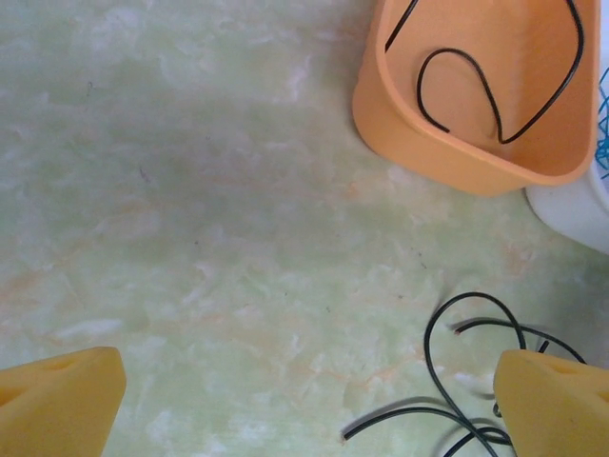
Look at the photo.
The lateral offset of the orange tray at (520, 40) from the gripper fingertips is 0.19 m to the right.
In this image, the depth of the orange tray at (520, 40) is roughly 0.33 m.
